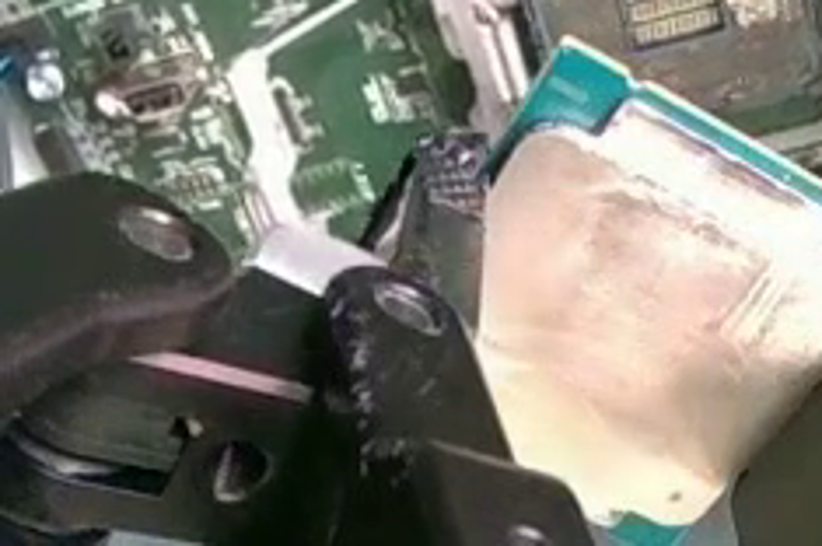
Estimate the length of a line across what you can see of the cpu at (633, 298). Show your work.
True span ≈ 4.1 cm
Edges: (485, 202), (796, 404)
Span in the image = √((796 − 485)² + (404 − 202)²) = 371 px
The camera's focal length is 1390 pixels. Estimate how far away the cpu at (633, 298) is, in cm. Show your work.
Depth = focal length × true span / span in the image = 1390 × 4.1 / 371 = 15.4 cm
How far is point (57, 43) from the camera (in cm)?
29.6
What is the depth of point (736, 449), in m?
0.157
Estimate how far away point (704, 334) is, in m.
0.148
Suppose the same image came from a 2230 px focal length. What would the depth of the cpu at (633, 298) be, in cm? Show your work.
Depth = focal length × true span / span in the image = 2230 × 4.1 / 371 = 24.6 cm
